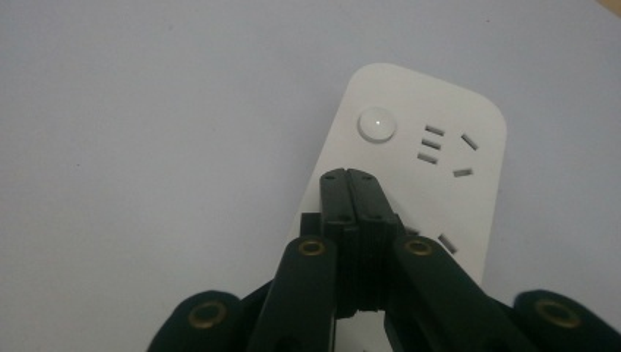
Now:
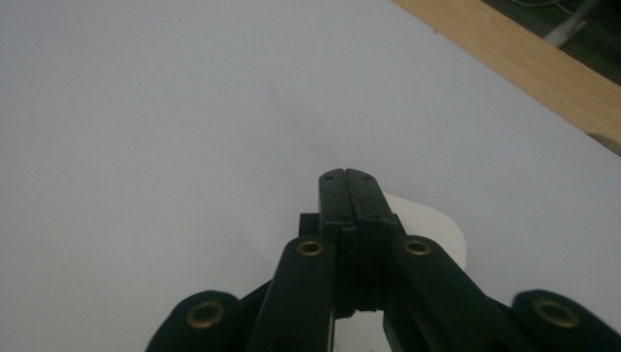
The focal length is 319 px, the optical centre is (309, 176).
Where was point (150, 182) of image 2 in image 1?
[162, 66]
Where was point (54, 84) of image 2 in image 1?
out of view
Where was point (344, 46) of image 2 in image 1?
out of view
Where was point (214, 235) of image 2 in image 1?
[231, 120]
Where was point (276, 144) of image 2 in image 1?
[297, 33]
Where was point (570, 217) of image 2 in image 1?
[620, 125]
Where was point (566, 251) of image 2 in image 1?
[611, 158]
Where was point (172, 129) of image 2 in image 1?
[185, 14]
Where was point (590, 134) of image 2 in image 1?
out of view
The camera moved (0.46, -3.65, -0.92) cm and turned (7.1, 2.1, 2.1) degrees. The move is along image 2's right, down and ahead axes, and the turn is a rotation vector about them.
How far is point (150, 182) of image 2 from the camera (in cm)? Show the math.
Same point in image 1: (162, 66)
Lens distortion: small
With the camera's turn undone = (162, 66) rotated by (-7.1, -2.1, -2.1) degrees = (150, 113)
Disparity in y = 113 − 182 = -69 px
Pixels from centre = 113 − 176 = -63 px
Depth = (focal length × move down − pixels from centre × move ahead) ÷ disparity = (319 × (-3.65) − (-63) × (-0.92)) ÷ (-69) = (-1164.35 − 57.96) ÷ (-69) = -1222.31 ÷ (-69) = 17.7 cm
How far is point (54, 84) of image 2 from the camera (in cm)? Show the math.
Same point in image 1: out of view, so can't triangulate
Depth by eye ≈ 19.6 cm
